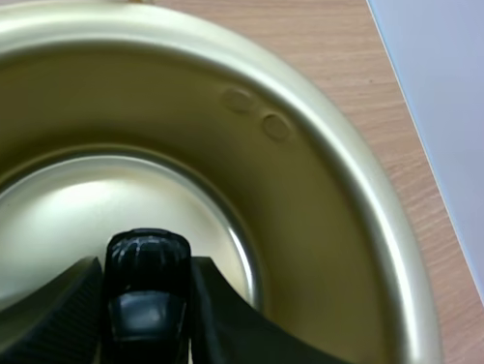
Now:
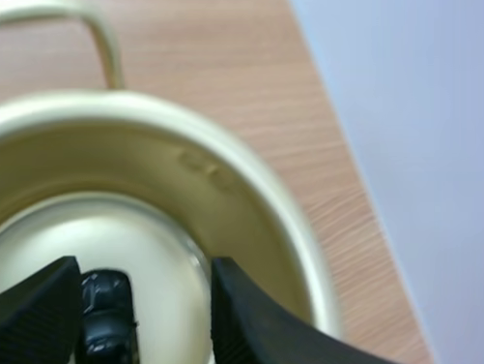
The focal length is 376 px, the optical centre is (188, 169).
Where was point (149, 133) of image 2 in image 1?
[184, 63]
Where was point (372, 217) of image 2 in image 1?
[433, 191]
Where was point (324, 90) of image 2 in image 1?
[379, 41]
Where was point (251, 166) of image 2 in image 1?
[319, 111]
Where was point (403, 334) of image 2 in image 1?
[469, 328]
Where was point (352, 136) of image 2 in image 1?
[412, 95]
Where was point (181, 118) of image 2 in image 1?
[227, 44]
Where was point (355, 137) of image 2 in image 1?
[416, 96]
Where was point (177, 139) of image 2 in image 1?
[221, 73]
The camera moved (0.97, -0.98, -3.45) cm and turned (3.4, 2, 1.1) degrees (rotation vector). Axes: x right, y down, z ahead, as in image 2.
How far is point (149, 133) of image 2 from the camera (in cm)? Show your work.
Same point in image 1: (184, 63)
Lens distortion: small
Without the rotation = (184, 63) rotated by (-3.4, -2, -1.1) degrees = (169, 87)
Disparity in y = 87 − 133 = -46 px
Pixels from centre = 87 − 169 = -82 px
Depth = (focal length × move down − pixels from centre × move ahead) ÷ disparity = (376 × (-0.98) − (-82) × (-3.45)) ÷ (-46) = (-368.48 − 282.9) ÷ (-46) = -651.38 ÷ (-46) = 14.2 cm
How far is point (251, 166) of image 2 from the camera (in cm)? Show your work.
Same point in image 1: (319, 111)
Lens distortion: small
Without the rotation = (319, 111) rotated by (-3.4, -2, -1.1) degrees = (303, 132)
Disparity in x = 303 − 251 = 52 px
Pixels from centre = 303 − 188 = 115 px
Depth = (focal length × move right − pixels from centre × move ahead) ÷ disparity = (376 × 0.97 − 115 × (-3.45)) ÷ 52 = (364.72 − (-396.75)) ÷ 52 = 761.47 ÷ 52 = 14.6 cm
